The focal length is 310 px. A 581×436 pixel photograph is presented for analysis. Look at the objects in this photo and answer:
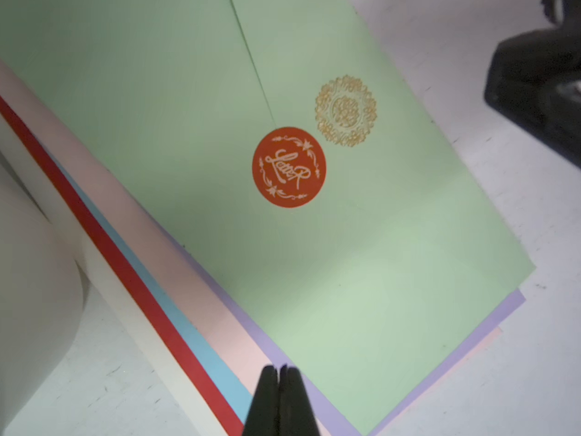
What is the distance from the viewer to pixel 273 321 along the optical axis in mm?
147

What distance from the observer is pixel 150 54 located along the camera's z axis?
12.2cm

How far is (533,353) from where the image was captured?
162 millimetres

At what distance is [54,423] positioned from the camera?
0.149 m

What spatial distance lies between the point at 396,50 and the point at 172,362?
6.49 inches

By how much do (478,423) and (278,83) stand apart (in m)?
0.189

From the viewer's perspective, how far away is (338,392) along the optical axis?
0.157 metres

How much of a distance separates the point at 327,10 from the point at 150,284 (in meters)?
0.133

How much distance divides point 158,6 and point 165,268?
3.97 inches

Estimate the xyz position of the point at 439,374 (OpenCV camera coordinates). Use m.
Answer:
(0.075, 0.073, 0.159)

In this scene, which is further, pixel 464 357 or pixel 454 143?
pixel 464 357

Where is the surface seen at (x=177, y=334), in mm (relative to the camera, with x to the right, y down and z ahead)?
(-53, 50, 145)

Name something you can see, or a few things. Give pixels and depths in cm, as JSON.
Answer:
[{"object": "gold filigree emblem", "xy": [346, 110], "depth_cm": 13.1}, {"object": "glossy red round sticker", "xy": [289, 167], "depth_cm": 13.4}]

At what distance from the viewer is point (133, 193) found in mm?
131

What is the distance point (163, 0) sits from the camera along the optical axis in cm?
11.8

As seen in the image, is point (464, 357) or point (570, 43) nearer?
point (570, 43)

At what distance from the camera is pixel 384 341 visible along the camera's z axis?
0.502 ft
